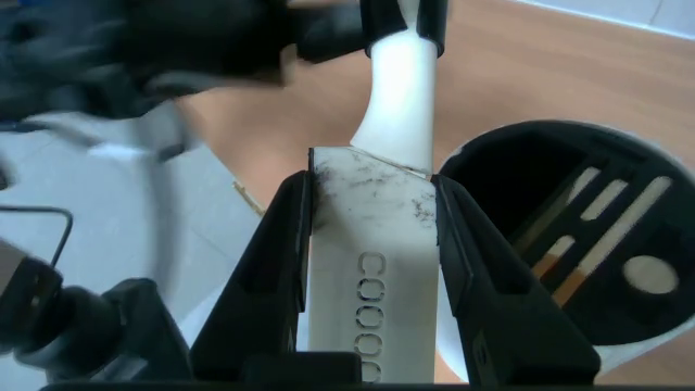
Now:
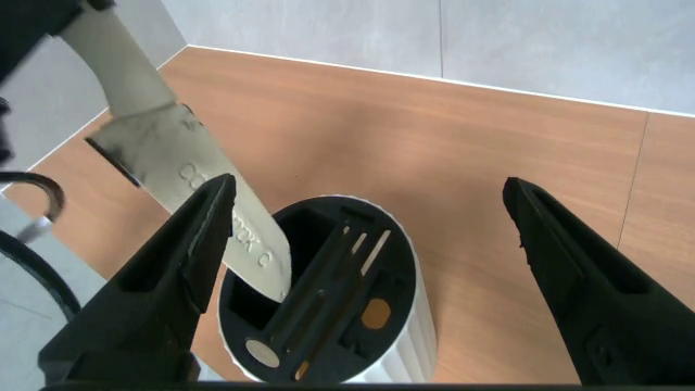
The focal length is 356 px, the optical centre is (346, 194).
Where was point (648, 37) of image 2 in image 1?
out of view
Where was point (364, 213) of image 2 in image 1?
[630, 149]
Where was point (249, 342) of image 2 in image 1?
hidden
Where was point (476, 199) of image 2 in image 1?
hidden
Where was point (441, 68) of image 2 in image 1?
[652, 12]
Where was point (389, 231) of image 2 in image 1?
[667, 179]
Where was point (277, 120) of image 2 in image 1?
hidden
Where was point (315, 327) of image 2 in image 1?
[562, 272]
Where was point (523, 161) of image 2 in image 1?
out of view
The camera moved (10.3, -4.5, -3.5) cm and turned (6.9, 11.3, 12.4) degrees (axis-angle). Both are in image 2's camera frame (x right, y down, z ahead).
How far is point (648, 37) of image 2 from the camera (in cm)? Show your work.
In image 1: out of view, so can't triangulate
Depth: about 46.9 cm
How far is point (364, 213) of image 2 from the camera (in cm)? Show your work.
In image 1: (630, 149)
Lens distortion: small
Without the rotation = (630, 149) rotated by (-6.9, -11.3, -12.4) degrees = (518, 150)
Parallax in x = 518 - 364 = 154 px
Pixels from centre = 518 - 346 = 172 px
Depth = (focal length * move right - pixels from centre * move ahead) / parallax = (356 * 10.3 - 172 * (-3.5)) / 154 = (3666.8 - (-602)) / 154 = 4268.8 / 154 = 27.7 cm
